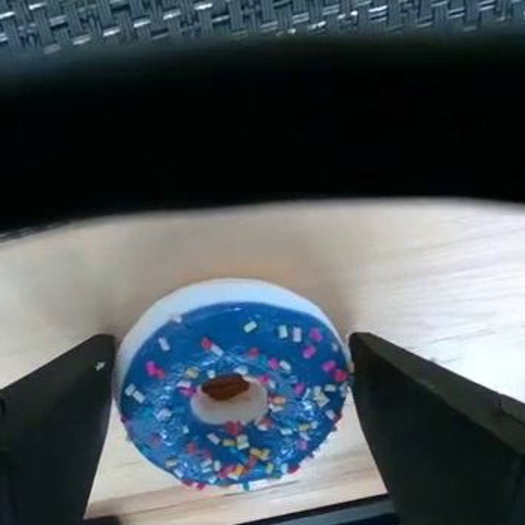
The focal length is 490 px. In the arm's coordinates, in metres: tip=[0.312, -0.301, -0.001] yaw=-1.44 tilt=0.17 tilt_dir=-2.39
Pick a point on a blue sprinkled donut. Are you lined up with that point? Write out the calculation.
Blue sprinkled donut: at (234, 326)
Spot straight below the gripper: (236, 358)
Error right in the image ~ -0.003 m
Error up in the image ~ 0.017 m
Image right, in the arm's axes = (cos(yaw), sin(yaw)) = (cos(-1.44), sin(-1.44)) = (0.130, -0.991)
Image up, in the arm's axes = (-sin(yaw), cos(yaw)) = (0.991, 0.130)
Move = error right * image right + error up * image up = -0.003 * (0.130, -0.991) + 0.017 * (0.991, 0.130) = (0.016, 0.005) m
Target = tip + move = (0.312, -0.301) + (0.016, 0.005) = (0.328, -0.296) m
Distance to move = sqrt(0.016**2 + 0.005**2) = 0.017 m
Lined up (within 0.02 m)? 0.017 < 0.02, so yes
